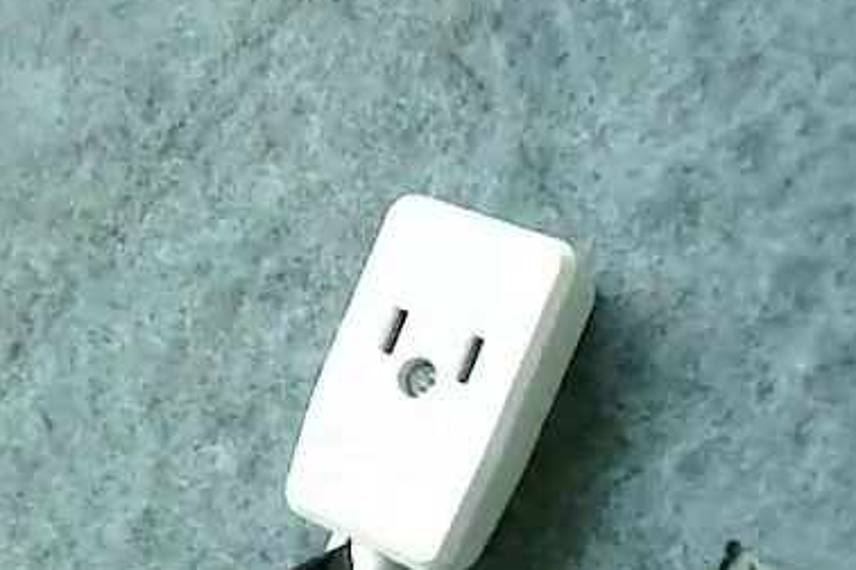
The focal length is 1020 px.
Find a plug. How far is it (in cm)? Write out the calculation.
Pixel: (469, 306)
Edge pixels: (326, 362), (531, 447)
Span in the image = sqrt((531 - 326)^2 + (447 - 362)^2) = 222 px
True span: about 3.2 cm
Distance = focal length * true span / span in the image = 1020 * 3.2 / 222 = 14.7 cm
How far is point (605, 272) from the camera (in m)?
0.154
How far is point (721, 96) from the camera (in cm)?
15.0
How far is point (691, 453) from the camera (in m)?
0.148
